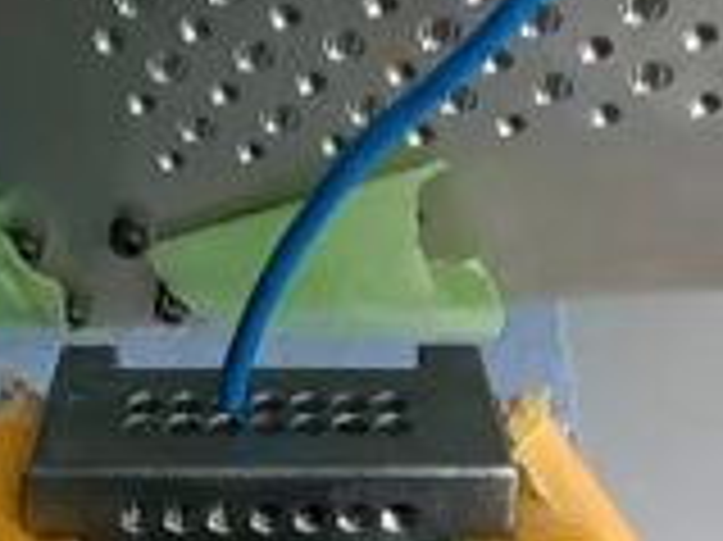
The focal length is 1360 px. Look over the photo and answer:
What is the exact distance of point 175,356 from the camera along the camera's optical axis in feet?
1.33

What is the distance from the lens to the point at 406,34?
0.946 ft

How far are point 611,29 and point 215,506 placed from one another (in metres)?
0.20

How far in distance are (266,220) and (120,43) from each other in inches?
2.50

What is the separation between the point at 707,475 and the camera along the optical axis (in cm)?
58.2

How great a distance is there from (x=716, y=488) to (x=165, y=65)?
0.37 m

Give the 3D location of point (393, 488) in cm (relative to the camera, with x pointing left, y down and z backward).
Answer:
(-0.3, 1.8, -11.3)

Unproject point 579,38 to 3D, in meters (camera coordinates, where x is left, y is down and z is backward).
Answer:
(-0.045, -0.048, -0.286)

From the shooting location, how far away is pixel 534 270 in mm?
353

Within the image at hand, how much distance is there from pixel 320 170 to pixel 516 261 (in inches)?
2.29

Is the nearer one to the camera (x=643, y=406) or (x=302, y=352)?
(x=302, y=352)

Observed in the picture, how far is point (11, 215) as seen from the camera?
35.2cm

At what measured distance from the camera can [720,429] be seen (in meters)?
0.56

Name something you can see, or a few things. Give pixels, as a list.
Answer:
- small grey metal block (275, 415)
- thin blue cable (456, 56)

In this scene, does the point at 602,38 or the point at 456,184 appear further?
the point at 456,184

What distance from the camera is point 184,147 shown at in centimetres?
32.4

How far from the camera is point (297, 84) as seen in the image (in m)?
0.30

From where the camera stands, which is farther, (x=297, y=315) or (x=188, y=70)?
(x=297, y=315)
